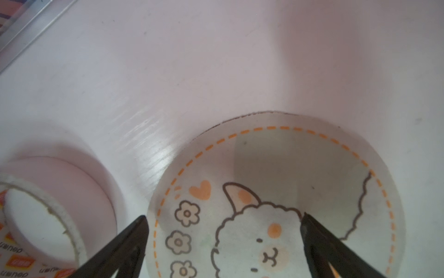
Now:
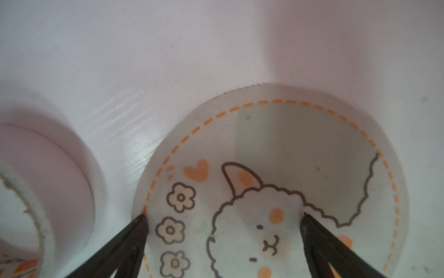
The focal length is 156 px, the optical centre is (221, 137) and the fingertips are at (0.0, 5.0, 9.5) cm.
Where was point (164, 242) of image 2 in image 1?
[173, 253]
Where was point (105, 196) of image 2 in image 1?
[123, 213]
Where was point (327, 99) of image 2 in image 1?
[318, 124]
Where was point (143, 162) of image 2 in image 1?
[154, 183]
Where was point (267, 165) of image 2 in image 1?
[264, 185]
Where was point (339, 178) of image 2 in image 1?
[333, 196]
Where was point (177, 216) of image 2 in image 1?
[184, 230]
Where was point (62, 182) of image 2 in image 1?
[91, 205]
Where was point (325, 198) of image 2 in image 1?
[320, 214]
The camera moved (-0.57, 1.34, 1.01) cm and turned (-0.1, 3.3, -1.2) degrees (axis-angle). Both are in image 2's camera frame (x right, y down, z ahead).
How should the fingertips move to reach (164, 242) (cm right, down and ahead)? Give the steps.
Match in image 1: (173, 253)
Lens distortion: small, but non-square pixels can throw off triangulation
Depth ≈ 9.7 cm
Right of the camera ≈ -3.6 cm
Down from the camera ≈ 6.2 cm
Offset = (right, down, depth) - fingertips = (-3.6, 6.2, 9.7) - (0.0, 5.0, 9.5) = (-3.6, 1.2, 0.2) cm
Between the fingers? maybe
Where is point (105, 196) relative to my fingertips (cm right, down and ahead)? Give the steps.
Match in image 1: (123, 213)
Lens distortion: small, but non-square pixels can throw off triangulation
Depth ≈ 9.2 cm
Right of the camera ≈ -6.9 cm
Down from the camera ≈ 3.3 cm
Offset = (right, down, depth) - fingertips = (-6.9, 3.3, 9.2) - (0.0, 5.0, 9.5) = (-6.9, -1.7, -0.3) cm
Between the fingers? no
